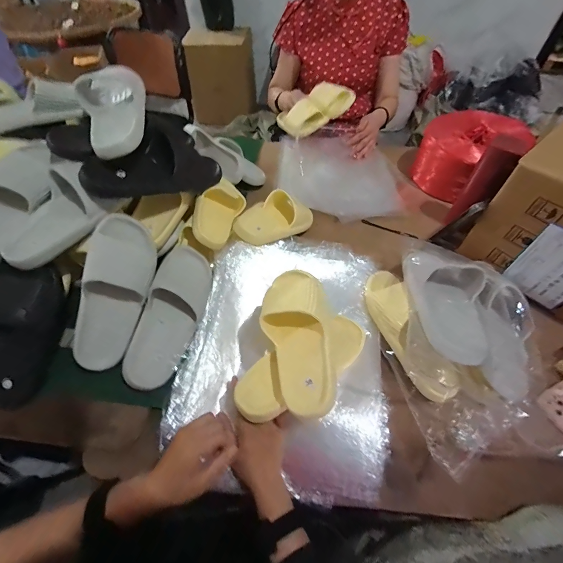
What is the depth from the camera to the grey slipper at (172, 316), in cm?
55.5
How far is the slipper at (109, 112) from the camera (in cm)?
58.8
